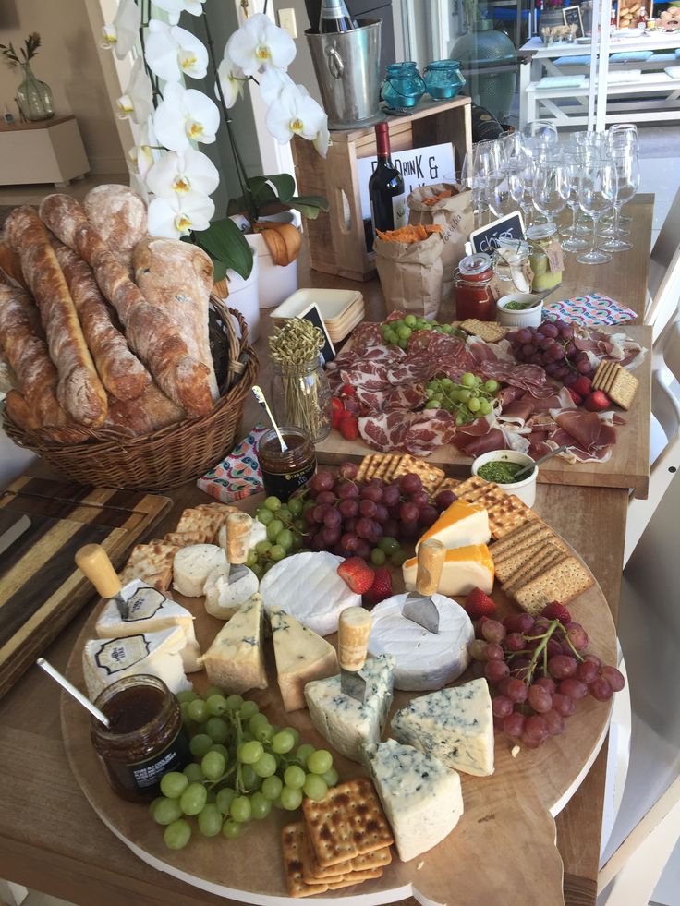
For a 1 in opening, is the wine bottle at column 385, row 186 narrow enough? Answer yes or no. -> No.
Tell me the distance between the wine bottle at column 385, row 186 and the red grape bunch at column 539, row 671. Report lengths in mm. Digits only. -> 1404
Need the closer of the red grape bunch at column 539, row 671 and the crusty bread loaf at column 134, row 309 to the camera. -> red grape bunch
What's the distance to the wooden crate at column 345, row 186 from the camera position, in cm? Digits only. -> 238.6
